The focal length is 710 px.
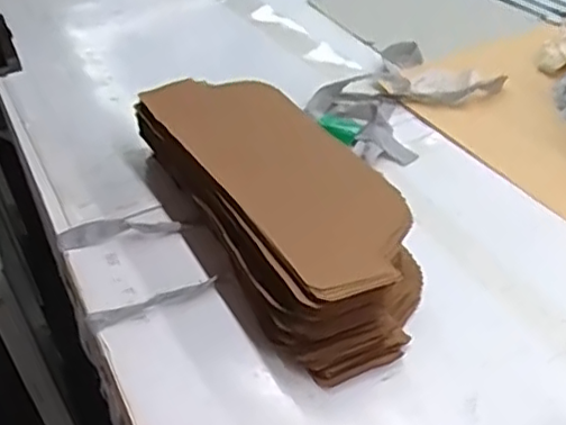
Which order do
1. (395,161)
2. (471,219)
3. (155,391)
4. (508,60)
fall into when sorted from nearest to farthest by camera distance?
(155,391) < (471,219) < (395,161) < (508,60)

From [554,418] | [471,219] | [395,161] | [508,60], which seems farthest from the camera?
[508,60]

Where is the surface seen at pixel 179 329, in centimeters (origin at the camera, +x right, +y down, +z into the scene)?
(-9.1, 10.3, 62.0)

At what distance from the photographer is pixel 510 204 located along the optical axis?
0.692 meters

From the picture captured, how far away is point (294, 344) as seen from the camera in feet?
1.846

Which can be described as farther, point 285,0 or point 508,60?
point 285,0

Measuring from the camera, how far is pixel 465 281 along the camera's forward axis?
0.642 metres

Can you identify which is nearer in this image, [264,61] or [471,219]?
[471,219]

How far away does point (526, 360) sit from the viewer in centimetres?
56.3

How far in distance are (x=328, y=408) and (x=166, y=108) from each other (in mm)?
410

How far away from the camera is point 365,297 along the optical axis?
0.581m

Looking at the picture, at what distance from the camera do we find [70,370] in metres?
1.439

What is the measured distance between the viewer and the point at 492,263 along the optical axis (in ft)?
2.171

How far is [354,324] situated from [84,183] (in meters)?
0.360

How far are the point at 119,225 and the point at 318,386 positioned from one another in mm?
277

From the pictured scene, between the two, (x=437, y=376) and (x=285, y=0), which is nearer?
(x=437, y=376)

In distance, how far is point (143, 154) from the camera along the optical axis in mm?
857

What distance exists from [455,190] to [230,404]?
33.5cm

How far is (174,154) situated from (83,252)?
146 millimetres

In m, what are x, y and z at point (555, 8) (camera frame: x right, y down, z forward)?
(0.410, -0.307, 1.062)

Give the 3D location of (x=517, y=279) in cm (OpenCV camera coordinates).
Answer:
(21.4, 6.1, 64.1)

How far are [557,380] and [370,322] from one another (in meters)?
0.151

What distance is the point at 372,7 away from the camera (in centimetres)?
119.7
